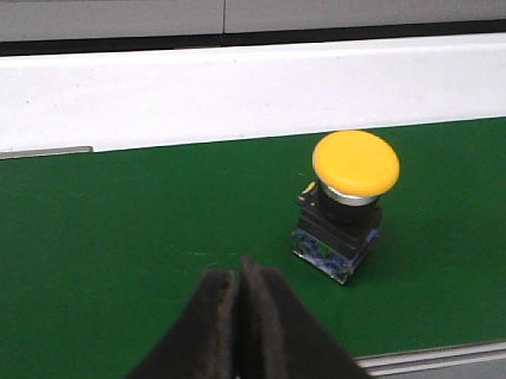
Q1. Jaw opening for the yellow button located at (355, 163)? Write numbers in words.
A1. Four centimetres

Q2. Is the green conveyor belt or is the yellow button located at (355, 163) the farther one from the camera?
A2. The green conveyor belt

